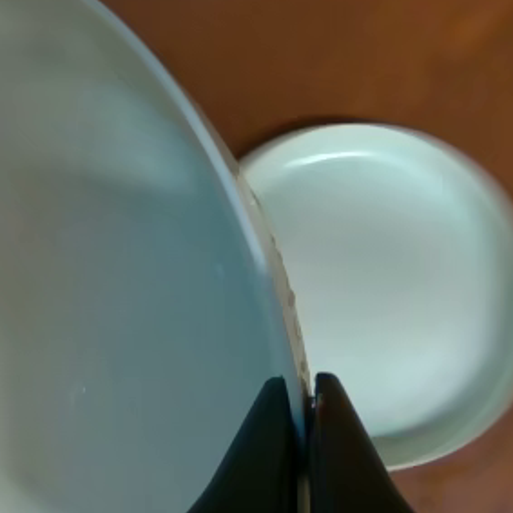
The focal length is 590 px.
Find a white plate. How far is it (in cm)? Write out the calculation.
Position in the image: (399, 231)
Endpoints: (359, 126), (468, 442)
Size in the image = sqrt((468 - 359)^2 + (442 - 126)^2) = 334 px
Actual size ≈ 18.4 cm
Depth = focal length * actual size / size in the image = 590 * 18.4 / 334 = 32.5 cm
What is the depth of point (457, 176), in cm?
34.7
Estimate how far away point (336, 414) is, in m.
0.077
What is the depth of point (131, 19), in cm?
37.1
